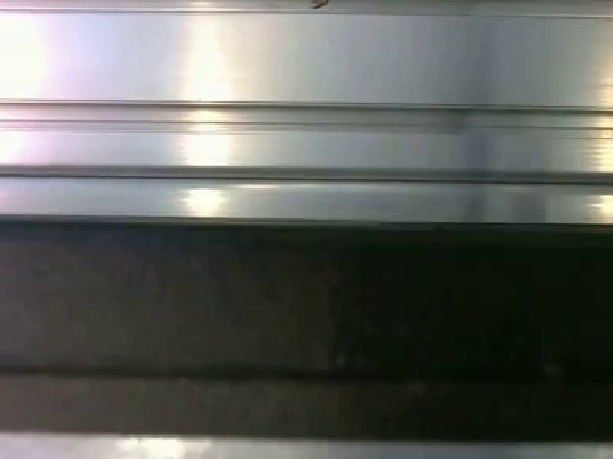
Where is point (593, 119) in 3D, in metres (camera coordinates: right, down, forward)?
(0.101, -0.039, 0.210)

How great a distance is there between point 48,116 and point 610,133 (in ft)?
0.652

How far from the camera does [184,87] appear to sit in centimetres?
22.3

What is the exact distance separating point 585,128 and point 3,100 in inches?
8.06

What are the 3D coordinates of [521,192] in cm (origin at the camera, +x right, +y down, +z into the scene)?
(7.5, -1.3, 21.3)

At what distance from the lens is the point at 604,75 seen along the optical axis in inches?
8.22

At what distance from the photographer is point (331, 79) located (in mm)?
218

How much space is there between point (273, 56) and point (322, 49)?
17 mm

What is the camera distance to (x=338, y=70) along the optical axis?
0.218m

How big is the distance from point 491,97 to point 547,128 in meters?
0.023

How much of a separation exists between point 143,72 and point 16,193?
0.061 metres

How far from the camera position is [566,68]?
0.210 meters

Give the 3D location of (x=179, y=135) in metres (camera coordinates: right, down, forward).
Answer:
(-0.044, -0.033, 0.226)

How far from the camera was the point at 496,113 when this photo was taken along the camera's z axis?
8.41 inches

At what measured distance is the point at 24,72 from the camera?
22.8 cm

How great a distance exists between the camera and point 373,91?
0.713 ft

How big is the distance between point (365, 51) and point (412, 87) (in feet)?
0.069

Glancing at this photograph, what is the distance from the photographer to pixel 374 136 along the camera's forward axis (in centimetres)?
21.9
